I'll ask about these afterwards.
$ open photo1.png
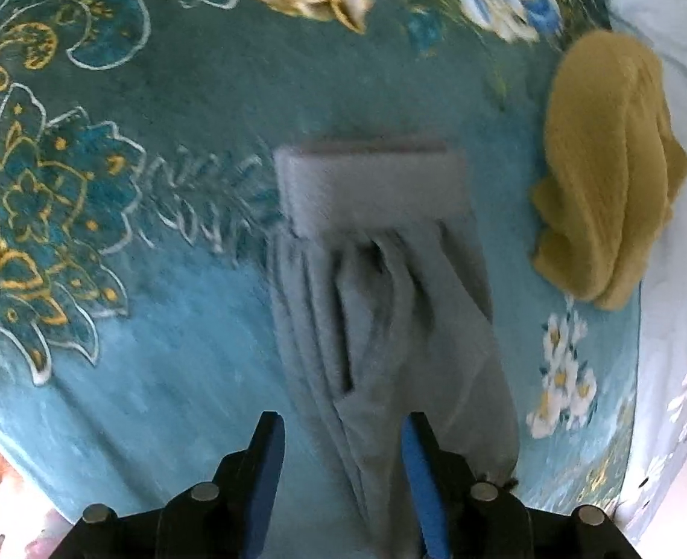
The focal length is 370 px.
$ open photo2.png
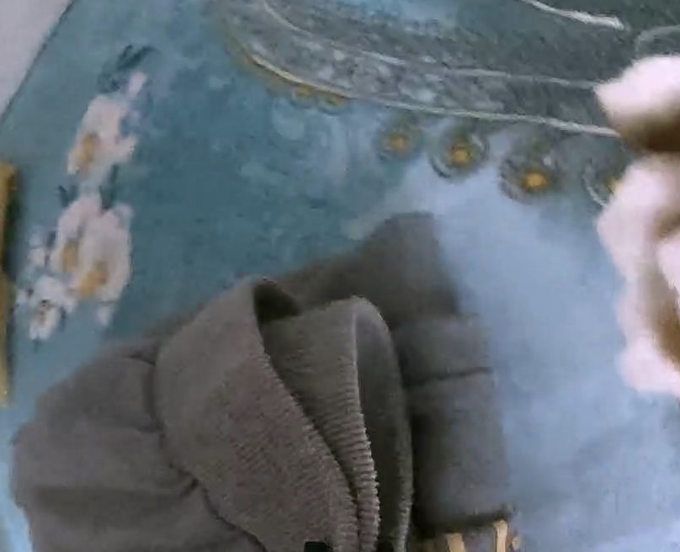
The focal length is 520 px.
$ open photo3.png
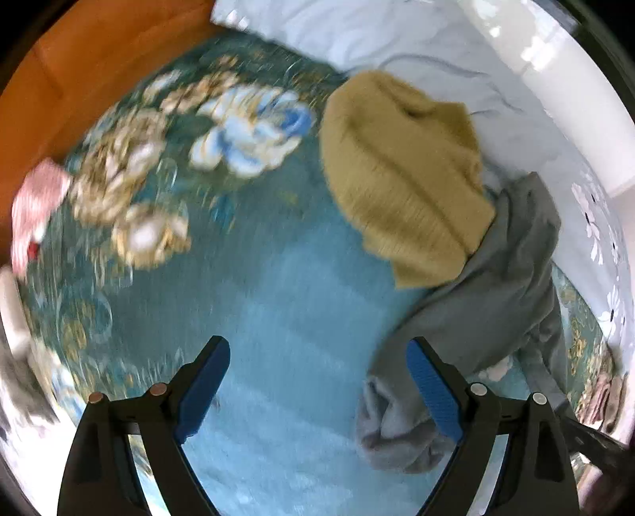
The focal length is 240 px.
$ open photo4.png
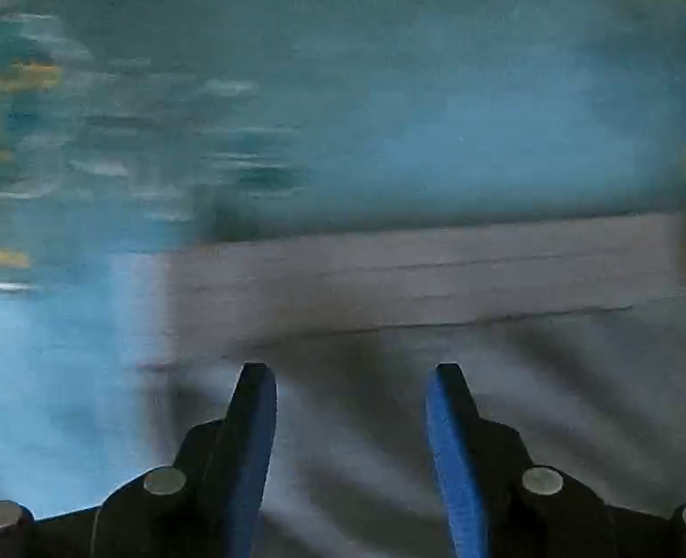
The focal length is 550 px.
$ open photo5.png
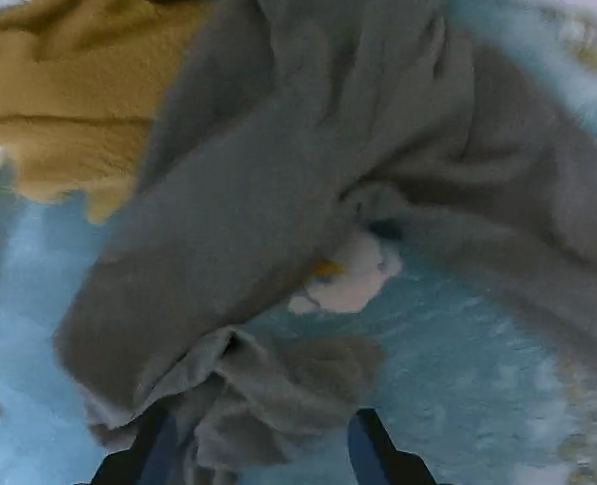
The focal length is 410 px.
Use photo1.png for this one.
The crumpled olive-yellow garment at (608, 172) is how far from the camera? 9.8 inches
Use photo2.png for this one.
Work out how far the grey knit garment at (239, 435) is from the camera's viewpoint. 4.9 inches
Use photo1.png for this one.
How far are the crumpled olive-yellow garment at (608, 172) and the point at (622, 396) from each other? 17.6 inches
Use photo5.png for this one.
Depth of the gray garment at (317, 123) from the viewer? 10.6 inches
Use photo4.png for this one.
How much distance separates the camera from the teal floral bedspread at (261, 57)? 7.9 inches
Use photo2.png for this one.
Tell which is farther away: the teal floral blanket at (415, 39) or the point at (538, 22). The teal floral blanket at (415, 39)
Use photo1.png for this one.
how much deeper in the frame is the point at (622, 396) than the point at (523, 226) 6.5 inches
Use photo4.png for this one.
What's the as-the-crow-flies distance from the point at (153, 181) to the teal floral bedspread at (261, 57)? 2.5 inches
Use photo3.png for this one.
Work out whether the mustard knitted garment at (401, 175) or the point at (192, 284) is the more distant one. The point at (192, 284)
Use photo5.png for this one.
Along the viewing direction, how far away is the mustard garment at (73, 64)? 10.7 inches
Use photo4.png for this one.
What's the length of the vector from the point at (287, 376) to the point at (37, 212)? 4.8 inches
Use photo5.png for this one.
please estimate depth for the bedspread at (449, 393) 9.5 inches
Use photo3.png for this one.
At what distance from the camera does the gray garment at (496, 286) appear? 11.6 inches
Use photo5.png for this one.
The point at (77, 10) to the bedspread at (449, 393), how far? 18.0 inches
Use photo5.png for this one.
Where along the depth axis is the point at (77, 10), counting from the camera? 12.1 inches
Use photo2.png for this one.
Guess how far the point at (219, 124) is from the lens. 9.8 inches
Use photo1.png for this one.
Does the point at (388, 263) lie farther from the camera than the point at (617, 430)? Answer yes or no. No
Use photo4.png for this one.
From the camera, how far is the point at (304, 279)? 8.4 inches
